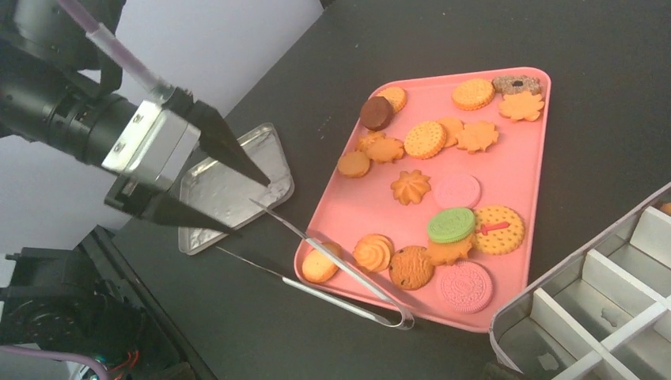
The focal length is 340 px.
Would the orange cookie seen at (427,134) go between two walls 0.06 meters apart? Yes
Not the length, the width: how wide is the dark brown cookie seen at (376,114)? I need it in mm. 44 millimeters
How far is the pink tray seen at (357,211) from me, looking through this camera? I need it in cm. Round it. 38 centimeters
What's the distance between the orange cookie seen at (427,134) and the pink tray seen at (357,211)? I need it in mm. 117 millimeters
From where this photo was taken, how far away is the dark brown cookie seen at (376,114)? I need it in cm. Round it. 44 centimeters
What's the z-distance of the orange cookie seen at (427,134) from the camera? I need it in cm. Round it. 38 centimeters
